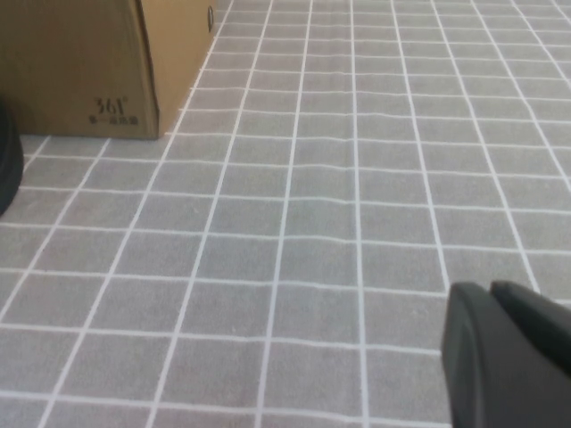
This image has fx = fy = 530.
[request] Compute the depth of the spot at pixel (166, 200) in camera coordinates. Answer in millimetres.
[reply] 364 millimetres
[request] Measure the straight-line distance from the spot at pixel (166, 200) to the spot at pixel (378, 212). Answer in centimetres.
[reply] 14.3 centimetres
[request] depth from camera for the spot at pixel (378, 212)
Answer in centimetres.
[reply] 35.2 centimetres
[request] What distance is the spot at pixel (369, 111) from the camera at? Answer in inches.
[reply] 17.9 inches
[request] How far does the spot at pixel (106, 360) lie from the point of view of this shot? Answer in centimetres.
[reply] 26.7 centimetres
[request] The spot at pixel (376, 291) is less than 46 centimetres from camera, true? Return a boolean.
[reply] true
